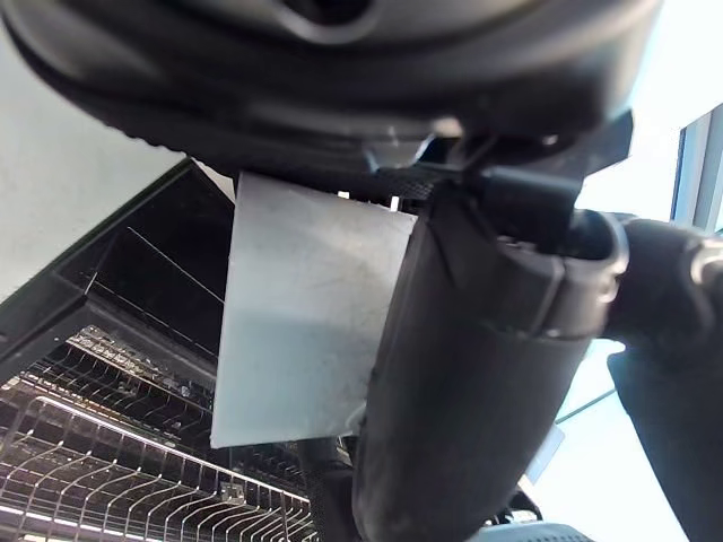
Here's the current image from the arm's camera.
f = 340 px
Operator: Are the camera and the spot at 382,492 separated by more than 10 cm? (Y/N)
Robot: N
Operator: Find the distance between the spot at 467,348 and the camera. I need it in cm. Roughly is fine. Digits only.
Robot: 6
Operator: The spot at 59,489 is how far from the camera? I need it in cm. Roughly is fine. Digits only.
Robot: 26
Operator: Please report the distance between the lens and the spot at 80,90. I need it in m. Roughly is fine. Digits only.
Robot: 0.05
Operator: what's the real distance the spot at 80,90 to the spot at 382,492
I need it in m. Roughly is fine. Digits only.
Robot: 0.09
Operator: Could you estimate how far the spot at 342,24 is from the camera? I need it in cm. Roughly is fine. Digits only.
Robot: 4
